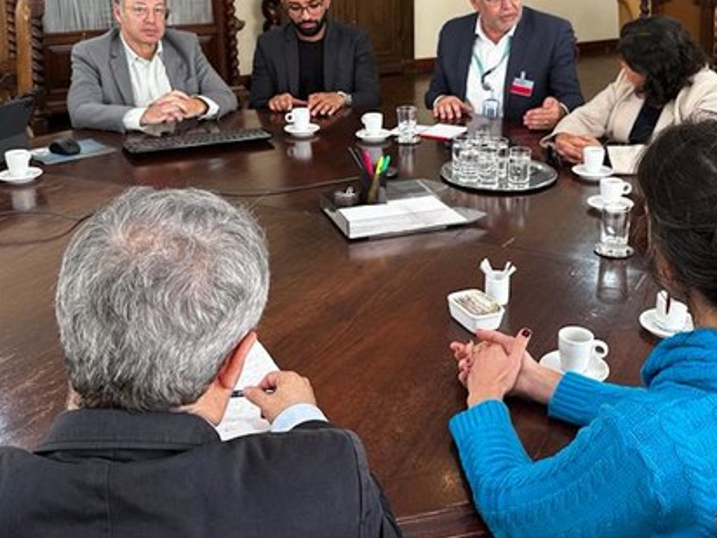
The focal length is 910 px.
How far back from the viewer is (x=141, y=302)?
93 centimetres

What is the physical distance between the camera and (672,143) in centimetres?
110

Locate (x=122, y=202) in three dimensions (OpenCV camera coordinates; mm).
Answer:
(-253, -72, 1005)

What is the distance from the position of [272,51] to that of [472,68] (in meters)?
0.80

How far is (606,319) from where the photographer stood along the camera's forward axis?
1.59 m

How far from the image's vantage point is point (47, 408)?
4.53 feet

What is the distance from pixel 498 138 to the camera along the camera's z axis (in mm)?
2695

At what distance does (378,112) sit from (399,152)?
1.77 ft

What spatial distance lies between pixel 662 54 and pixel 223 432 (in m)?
1.82

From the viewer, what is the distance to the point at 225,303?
96 centimetres

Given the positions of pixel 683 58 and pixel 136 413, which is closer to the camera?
pixel 136 413

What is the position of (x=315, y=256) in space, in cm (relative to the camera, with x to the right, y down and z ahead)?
(-9, -3, 192)

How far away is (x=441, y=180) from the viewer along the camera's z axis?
7.92 ft

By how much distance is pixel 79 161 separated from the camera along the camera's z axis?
2.68 meters

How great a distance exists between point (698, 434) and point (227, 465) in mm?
490

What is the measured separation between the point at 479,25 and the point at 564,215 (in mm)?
1537

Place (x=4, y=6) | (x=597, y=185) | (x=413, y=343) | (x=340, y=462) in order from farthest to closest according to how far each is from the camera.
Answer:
(x=4, y=6), (x=597, y=185), (x=413, y=343), (x=340, y=462)

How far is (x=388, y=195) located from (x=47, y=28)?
12.9ft

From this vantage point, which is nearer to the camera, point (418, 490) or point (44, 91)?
point (418, 490)

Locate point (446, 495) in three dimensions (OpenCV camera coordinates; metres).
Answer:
(0.11, 0.29, 1.15)

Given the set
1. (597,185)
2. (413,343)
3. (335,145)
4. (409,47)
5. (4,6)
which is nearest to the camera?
(413,343)

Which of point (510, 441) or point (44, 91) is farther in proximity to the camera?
point (44, 91)

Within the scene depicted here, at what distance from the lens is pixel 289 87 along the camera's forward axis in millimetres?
3657
